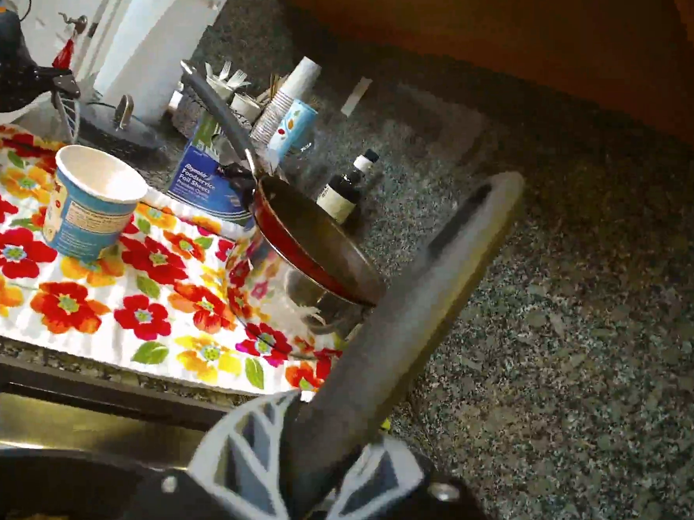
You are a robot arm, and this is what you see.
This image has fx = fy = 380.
I need the width of the cup located at x=104, y=203. In cm, please. Roughly is fine.
7 centimetres
